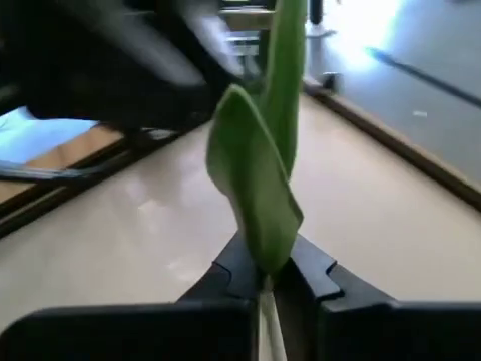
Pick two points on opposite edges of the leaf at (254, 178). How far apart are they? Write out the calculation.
Actual size ≈ 1.5 cm
Edges: (225, 193), (281, 165)
Size in the image = √((281 - 225)² + (193 - 165)²) = 63 px
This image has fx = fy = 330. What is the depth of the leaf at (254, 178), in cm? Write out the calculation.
Depth = focal length · actual size / size in the image = 330 · 1.5 / 63 = 7.9 cm
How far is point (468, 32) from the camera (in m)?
2.234
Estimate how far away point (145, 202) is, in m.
0.612
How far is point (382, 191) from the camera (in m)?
0.547
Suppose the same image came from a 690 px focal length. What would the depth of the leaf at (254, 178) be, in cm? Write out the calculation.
Depth = focal length · actual size / size in the image = 690 · 1.5 / 63 = 16.4 cm
